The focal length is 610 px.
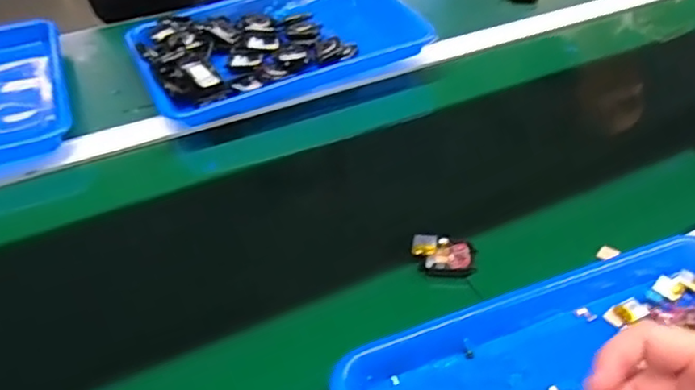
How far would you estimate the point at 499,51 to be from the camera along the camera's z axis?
3.243 feet

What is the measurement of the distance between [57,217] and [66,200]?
20 mm

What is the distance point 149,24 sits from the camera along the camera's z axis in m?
0.835

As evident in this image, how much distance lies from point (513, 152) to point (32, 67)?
3.182 feet

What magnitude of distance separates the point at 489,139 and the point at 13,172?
1.005 metres

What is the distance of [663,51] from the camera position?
4.162 ft

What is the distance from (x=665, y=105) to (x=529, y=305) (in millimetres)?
1073

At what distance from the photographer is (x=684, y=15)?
1030 millimetres

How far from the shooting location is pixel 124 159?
69.5 centimetres

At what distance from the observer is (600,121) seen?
1.373 metres

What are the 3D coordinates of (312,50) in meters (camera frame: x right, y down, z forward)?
(-0.035, -0.172, 0.779)

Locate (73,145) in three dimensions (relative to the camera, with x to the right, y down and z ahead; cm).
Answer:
(-27.2, -4.6, 68.6)

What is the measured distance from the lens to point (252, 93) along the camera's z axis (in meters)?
0.723

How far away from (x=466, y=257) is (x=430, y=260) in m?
0.030

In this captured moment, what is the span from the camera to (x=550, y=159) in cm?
142.8

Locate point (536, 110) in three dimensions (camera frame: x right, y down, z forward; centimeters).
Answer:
(44.0, -19.3, 138.0)

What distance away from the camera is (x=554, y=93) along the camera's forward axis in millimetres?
1359
